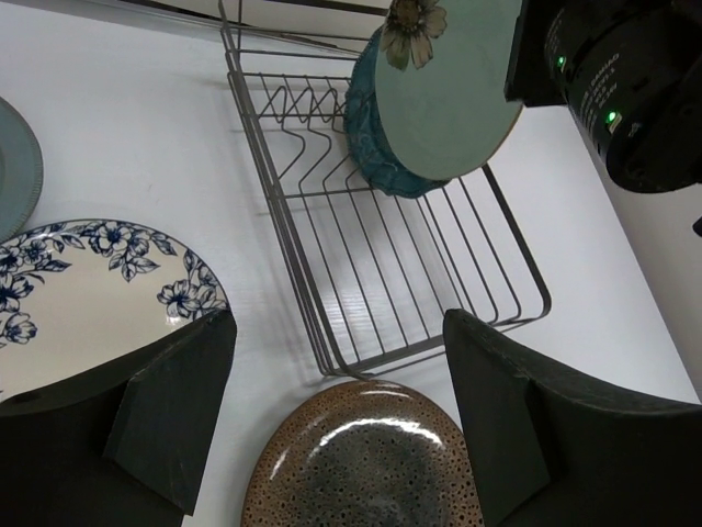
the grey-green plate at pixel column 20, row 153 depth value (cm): 37.5
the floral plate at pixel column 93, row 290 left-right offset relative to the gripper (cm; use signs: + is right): -21.7
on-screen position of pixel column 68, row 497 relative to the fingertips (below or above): below
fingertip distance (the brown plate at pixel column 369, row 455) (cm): 30.0
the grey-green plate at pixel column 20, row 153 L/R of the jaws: left
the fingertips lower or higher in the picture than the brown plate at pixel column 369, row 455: higher
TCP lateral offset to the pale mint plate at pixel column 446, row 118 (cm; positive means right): 9.2
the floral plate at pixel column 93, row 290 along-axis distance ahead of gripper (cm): 13.5
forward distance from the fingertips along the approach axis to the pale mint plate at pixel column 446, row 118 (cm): 27.4
